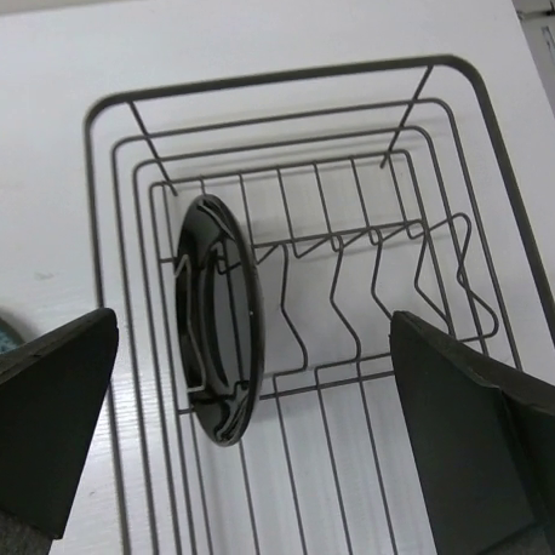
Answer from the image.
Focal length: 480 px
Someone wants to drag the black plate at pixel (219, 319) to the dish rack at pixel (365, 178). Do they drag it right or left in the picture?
Right.

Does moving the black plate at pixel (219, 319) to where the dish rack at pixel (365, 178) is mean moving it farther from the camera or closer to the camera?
Farther.

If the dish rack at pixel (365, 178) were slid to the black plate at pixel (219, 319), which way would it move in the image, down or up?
Down.

